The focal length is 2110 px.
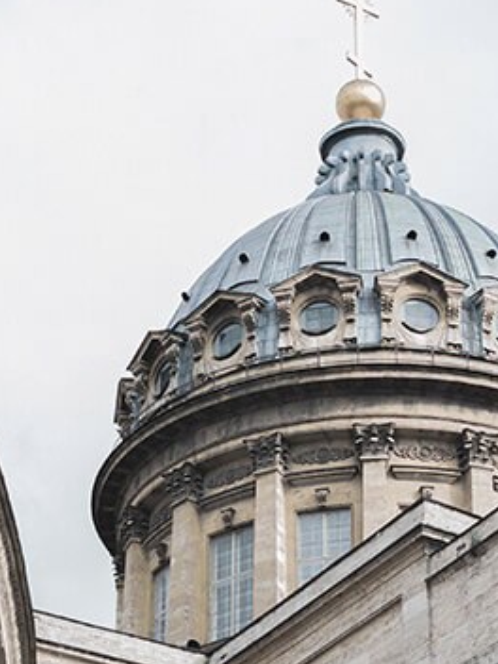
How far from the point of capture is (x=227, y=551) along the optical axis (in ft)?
131

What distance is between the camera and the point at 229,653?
102 ft

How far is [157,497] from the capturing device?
41.8 meters

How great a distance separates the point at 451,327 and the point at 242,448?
5.02m

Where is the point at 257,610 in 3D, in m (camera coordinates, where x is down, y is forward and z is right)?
(5.09, 38.47, 0.16)

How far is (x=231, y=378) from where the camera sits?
41.1m

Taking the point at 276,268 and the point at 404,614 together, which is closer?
the point at 404,614

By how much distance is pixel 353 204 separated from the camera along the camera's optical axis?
1829 inches

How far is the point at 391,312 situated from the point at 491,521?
15.8 m

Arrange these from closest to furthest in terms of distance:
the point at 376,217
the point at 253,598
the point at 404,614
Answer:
the point at 404,614 < the point at 253,598 < the point at 376,217

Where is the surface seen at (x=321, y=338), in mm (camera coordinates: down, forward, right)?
(133, 41821, 1433)

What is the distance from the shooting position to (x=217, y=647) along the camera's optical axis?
31.8m

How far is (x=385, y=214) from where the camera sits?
150ft

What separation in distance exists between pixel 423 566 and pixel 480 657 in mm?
2274

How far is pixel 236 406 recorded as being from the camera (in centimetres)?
4091

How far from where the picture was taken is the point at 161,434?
4204 cm

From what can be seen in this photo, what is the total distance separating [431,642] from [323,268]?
17.2m

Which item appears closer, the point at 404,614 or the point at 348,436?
the point at 404,614

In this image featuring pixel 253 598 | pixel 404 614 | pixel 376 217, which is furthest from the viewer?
pixel 376 217

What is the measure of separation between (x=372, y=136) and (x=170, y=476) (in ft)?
43.9

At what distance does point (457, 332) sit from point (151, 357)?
6589 mm

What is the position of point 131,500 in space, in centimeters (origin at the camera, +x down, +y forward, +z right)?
(339, 4226, -237)
